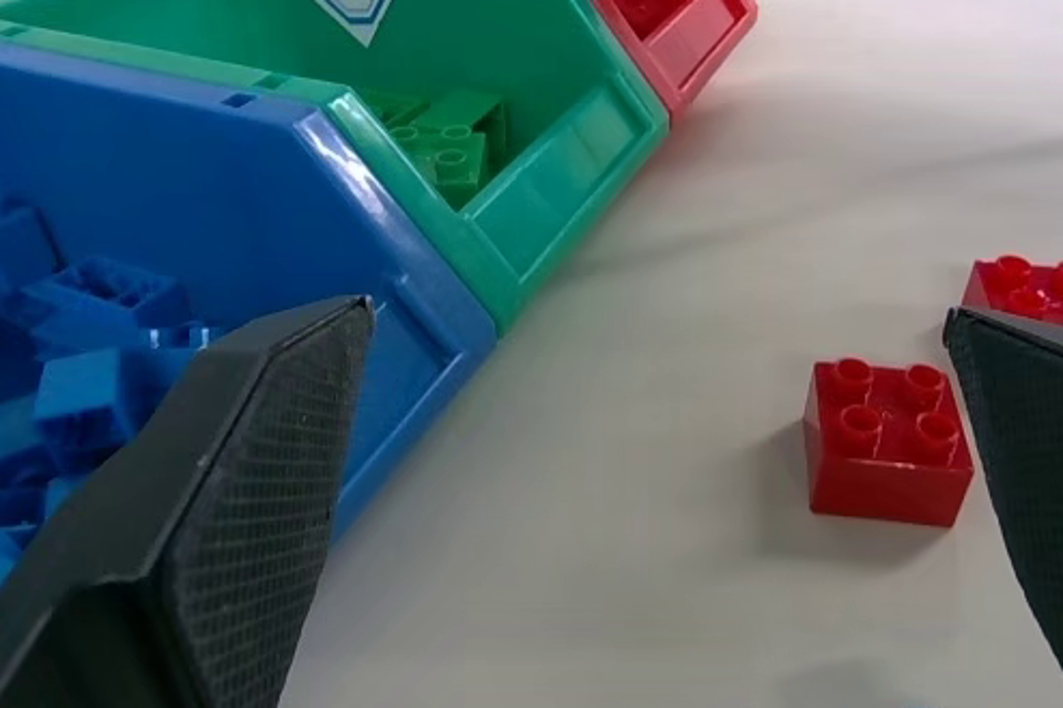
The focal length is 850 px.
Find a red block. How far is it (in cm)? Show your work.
Position in the image: (887, 448)
Edges: (881, 517), (897, 372)
Span in pixels = √((897 - 881)² + (517 - 372)²) = 146 px
Real span ≈ 3.5 cm
Depth = focal length · real span / span in pixels = 850 · 3.5 / 146 = 20.4 cm
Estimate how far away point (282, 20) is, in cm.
31.7
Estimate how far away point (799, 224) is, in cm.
28.6
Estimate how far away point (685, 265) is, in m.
0.268
